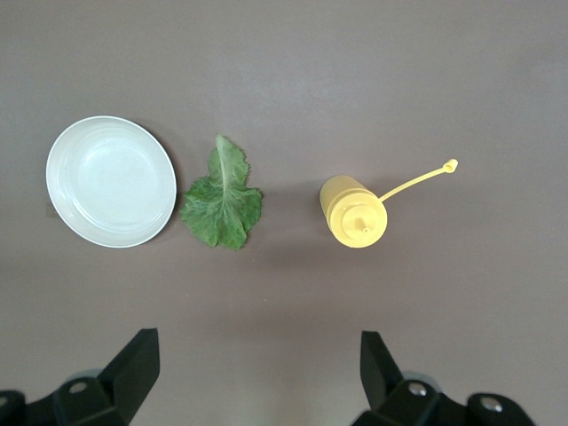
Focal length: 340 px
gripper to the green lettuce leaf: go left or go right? left
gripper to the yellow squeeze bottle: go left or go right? right
